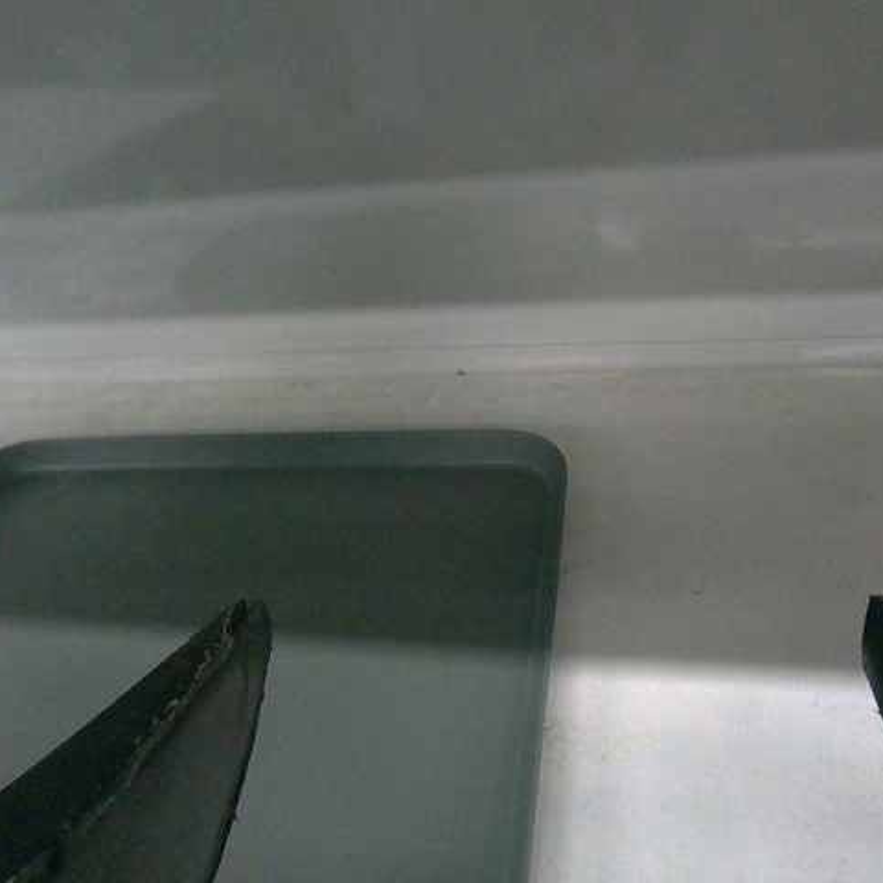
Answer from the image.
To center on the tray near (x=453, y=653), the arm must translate left.
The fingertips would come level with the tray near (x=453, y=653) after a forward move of 0.135 m.
